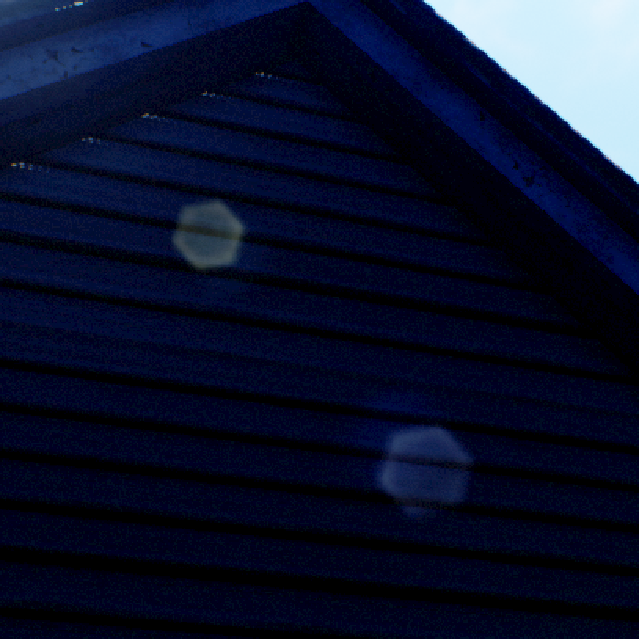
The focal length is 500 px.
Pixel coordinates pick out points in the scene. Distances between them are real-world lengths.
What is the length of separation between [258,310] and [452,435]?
99 cm

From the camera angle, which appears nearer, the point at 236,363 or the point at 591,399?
the point at 236,363

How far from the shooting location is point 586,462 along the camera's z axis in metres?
2.21

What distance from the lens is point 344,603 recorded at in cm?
182

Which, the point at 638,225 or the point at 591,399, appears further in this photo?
the point at 591,399

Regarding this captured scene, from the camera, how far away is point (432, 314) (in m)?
2.33

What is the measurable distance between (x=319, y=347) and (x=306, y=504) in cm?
64

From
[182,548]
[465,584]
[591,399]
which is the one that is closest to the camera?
[182,548]

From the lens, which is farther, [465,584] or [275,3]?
[275,3]

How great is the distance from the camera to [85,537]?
5.69 ft

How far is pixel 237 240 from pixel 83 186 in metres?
0.73

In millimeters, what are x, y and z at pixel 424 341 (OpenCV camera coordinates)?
(470, 102, 2277)

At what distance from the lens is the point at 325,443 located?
6.64ft

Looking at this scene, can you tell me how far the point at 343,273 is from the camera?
232cm

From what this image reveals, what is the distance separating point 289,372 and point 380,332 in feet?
1.50

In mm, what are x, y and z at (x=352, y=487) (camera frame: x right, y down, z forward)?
(128, 669, 1980)

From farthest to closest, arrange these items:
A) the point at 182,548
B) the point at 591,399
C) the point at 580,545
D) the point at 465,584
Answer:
the point at 591,399 → the point at 580,545 → the point at 465,584 → the point at 182,548

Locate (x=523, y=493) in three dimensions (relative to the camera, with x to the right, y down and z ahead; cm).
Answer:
(85, 73, 211)

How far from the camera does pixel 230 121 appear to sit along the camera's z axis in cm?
251

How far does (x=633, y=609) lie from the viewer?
202cm

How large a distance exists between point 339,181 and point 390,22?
0.69m

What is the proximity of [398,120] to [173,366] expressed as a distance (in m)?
1.59

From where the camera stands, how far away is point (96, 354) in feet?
6.48
